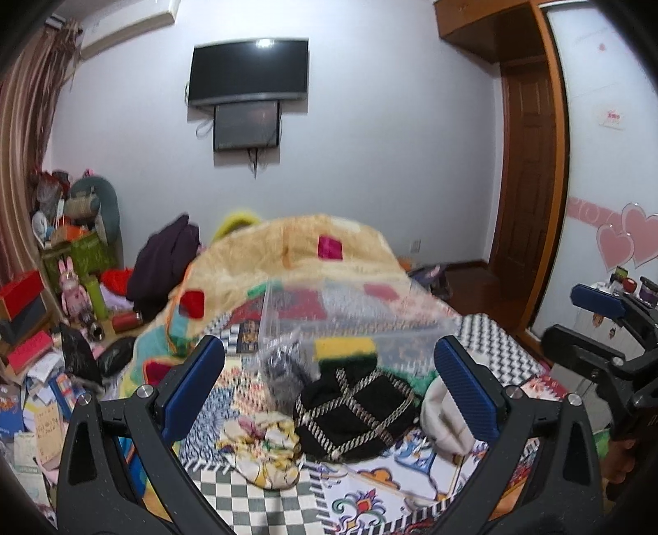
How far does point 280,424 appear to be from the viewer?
0.21 meters

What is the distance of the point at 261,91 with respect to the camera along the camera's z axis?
1168 millimetres

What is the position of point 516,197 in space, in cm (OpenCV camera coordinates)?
(155.0, -56.3, 161.9)

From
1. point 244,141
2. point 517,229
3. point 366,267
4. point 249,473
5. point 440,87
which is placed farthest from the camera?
point 517,229

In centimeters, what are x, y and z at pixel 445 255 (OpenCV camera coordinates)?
(99.2, -8.5, 201.4)

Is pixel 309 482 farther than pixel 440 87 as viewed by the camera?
No

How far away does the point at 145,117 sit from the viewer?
1.08 meters

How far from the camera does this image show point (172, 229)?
2.787 feet

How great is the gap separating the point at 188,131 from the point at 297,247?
1154 millimetres

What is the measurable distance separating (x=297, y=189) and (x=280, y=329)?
1278 mm

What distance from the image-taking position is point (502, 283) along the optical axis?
1867 millimetres

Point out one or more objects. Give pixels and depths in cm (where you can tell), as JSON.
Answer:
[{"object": "yellow-and-green sponge", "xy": [345, 350], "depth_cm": 25.0}, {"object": "fluffy yellow blanket", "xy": [296, 255], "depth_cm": 78.3}, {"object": "crinkled silver bag", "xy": [284, 364], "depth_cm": 23.1}, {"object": "white pouch", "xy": [442, 415], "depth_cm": 19.9}, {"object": "wooden door", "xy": [527, 164], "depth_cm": 142.9}, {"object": "clear plastic box", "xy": [349, 316]}]

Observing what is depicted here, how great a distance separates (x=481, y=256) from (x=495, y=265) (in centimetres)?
19.7

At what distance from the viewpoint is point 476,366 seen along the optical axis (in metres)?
0.08

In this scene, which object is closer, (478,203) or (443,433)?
(443,433)

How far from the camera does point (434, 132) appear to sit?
5.132 feet

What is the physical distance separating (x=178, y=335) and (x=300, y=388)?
45.6 cm

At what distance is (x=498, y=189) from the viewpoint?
5.974 ft
